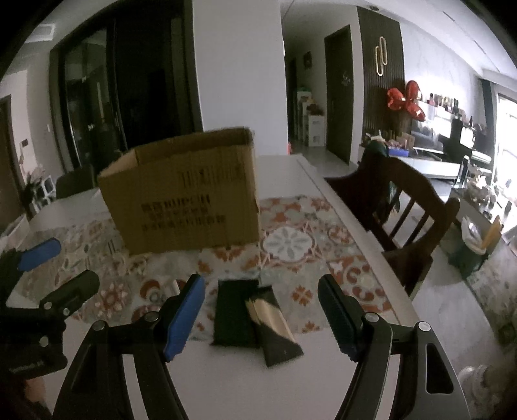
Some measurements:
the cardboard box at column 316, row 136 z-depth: 3.201 m
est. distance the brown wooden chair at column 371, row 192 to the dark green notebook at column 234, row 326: 0.538 m
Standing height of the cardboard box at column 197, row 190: 0.150 m
